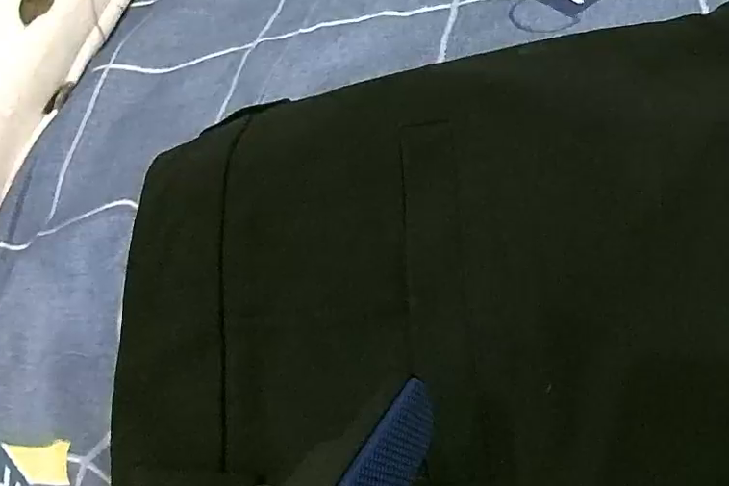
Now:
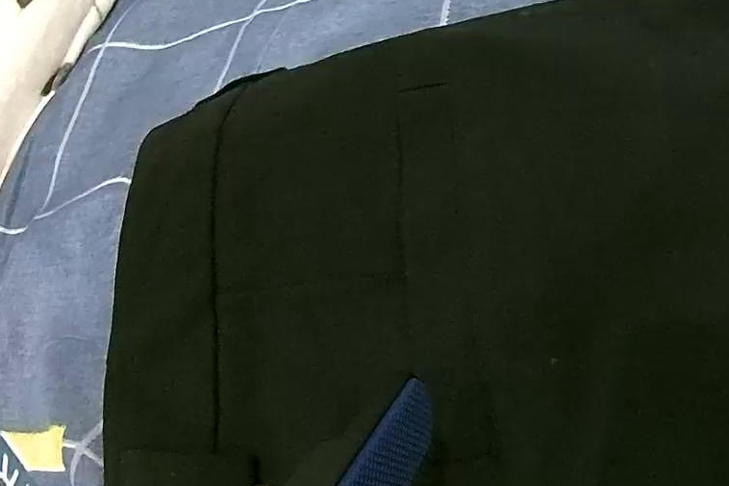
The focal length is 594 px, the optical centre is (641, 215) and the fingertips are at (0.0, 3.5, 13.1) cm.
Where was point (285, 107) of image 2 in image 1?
[291, 139]
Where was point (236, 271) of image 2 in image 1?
[243, 297]
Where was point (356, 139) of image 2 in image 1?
[361, 172]
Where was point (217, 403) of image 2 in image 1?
[224, 424]
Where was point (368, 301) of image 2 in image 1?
[373, 329]
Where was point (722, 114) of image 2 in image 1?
[712, 151]
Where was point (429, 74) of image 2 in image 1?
[432, 110]
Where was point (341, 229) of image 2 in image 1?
[347, 259]
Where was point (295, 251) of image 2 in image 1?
[302, 279]
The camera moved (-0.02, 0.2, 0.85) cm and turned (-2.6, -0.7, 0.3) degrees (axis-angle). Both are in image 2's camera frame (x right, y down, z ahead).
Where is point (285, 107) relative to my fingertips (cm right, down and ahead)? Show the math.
Match in image 1: (291, 139)
Lens distortion: too large to triangulate
Depth by eye ≈ 16.4 cm
Right of the camera ≈ -11.5 cm
Down from the camera ≈ -3.5 cm
Offset = (right, down, depth) − fingertips = (-11.5, -3.5, 16.4) − (0.0, 3.5, 13.1) = (-11.5, -7.0, 3.3) cm
Between the fingers? no
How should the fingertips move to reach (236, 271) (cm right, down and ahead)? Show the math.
Match in image 1: (243, 297)
Lens distortion: too large to triangulate
Depth by eye ≈ 14.1 cm
Right of the camera ≈ -11.7 cm
Down from the camera ≈ 1.6 cm
Offset = (right, down, depth) − fingertips = (-11.7, 1.6, 14.1) − (0.0, 3.5, 13.1) = (-11.7, -1.9, 1.0) cm
Between the fingers? no
